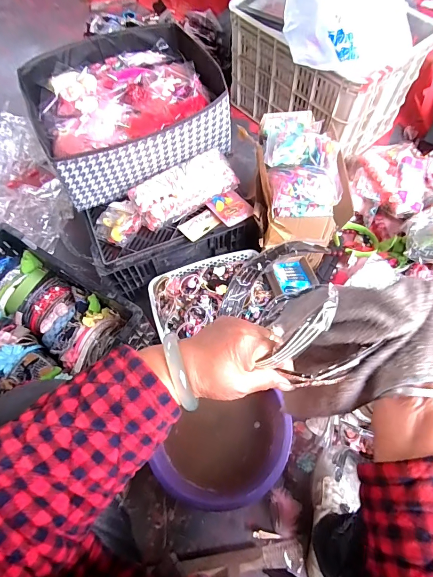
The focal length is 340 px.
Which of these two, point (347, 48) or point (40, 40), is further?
point (40, 40)

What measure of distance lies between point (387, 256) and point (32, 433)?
3.055 feet

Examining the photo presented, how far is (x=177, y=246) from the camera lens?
2.522 feet

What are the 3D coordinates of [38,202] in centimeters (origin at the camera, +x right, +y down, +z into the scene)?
(-53.2, -25.8, 100.5)

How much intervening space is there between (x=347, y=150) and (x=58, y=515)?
112.7 centimetres

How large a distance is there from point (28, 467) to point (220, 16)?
1.65 metres

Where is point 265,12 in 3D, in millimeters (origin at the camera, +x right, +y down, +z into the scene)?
(137, -771, 938)

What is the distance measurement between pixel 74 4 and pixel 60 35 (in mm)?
169

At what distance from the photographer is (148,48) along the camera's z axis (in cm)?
82.9

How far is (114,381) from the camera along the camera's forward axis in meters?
0.29

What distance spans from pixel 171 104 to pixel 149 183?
0.551 feet

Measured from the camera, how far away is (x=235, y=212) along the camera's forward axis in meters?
0.76

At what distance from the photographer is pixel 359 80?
2.670ft

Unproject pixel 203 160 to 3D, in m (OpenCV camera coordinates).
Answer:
(-0.030, -0.285, 0.751)

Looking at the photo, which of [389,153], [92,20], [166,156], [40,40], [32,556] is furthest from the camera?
[40,40]

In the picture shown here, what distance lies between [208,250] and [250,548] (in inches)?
25.36

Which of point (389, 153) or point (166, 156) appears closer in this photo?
point (166, 156)

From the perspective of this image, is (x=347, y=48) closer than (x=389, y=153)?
Yes

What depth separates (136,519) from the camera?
706 millimetres

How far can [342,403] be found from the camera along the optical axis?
1.029ft

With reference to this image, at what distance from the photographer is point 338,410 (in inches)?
12.51

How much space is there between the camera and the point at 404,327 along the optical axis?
0.28 meters

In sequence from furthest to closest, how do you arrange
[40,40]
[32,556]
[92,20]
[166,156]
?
[40,40]
[92,20]
[166,156]
[32,556]
